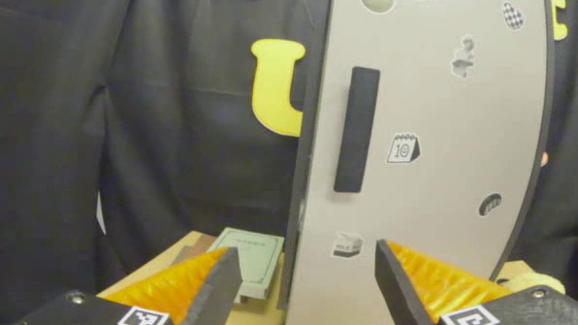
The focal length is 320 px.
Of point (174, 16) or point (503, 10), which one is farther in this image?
point (174, 16)

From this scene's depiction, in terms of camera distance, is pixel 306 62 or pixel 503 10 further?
pixel 306 62

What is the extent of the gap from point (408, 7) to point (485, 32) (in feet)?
0.444

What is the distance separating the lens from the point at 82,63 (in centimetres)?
81.7

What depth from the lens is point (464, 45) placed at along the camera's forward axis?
37.1 cm

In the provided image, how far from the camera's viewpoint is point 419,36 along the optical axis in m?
0.372

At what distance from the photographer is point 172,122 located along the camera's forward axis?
1002 mm

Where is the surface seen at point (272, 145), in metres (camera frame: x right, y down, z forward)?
(-0.051, -0.062, 0.980)

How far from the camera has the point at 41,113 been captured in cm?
72.1

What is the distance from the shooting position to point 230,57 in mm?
953

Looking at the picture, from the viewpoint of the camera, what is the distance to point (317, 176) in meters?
0.442

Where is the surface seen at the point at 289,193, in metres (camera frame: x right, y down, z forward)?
(0.001, 0.117, 1.012)

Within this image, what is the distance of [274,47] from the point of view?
931 millimetres

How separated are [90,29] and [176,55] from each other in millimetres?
336

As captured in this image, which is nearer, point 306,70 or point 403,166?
point 403,166

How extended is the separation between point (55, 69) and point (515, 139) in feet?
3.876

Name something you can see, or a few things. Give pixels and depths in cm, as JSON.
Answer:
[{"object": "black handle", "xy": [357, 129], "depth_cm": 40.4}, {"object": "grey cabinet door", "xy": [436, 129], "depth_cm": 41.2}]

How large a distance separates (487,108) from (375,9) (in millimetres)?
243
